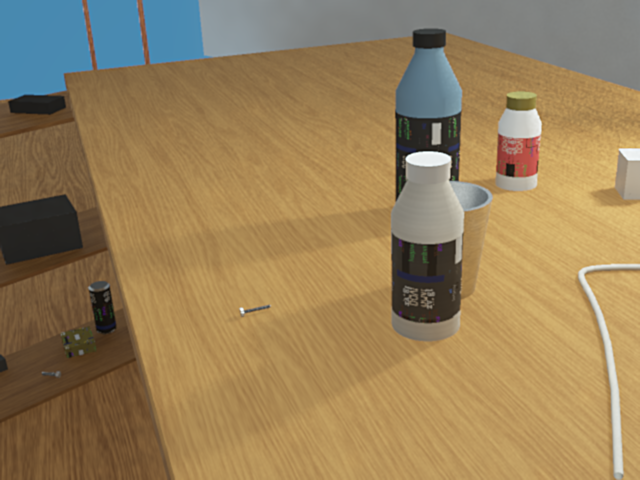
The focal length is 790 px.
For pixel (441, 264) versus pixel (513, 137), closer to the camera is pixel (441, 264).
Looking at pixel (299, 463) and pixel (599, 314), the camera sits closer to pixel (299, 463).
A straight line from pixel (306, 128) to the bottle at (426, 251) would be 578 millimeters long.
Depth-wise, of pixel (409, 300) and pixel (306, 128), the nearer is pixel (409, 300).
Pixel (430, 222) and pixel (513, 137) sit about 323 millimeters from each other.
The straight-line distance between pixel (441, 264) and pixel (409, 300) is 36 millimeters.
